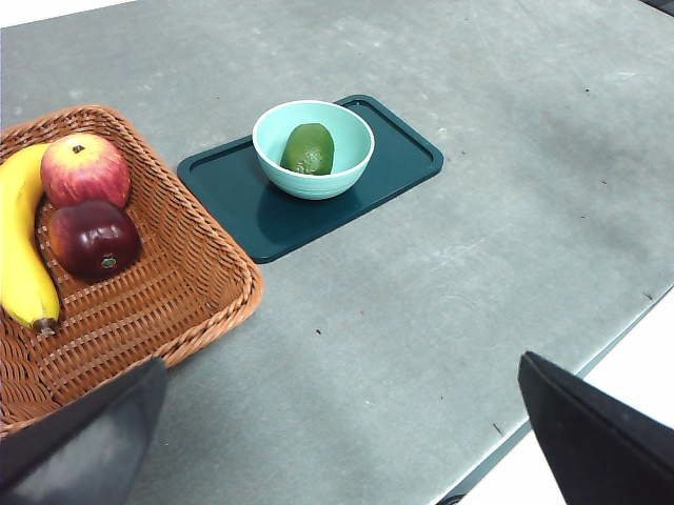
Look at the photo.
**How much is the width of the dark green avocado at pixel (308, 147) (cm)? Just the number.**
4.9

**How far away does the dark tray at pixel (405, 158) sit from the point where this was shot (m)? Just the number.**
0.545

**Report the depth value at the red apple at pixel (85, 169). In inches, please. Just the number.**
15.5

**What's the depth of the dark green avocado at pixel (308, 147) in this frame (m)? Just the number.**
0.474

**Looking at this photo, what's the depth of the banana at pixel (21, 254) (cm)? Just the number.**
36.9

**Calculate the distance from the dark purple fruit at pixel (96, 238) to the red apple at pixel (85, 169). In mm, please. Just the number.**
67

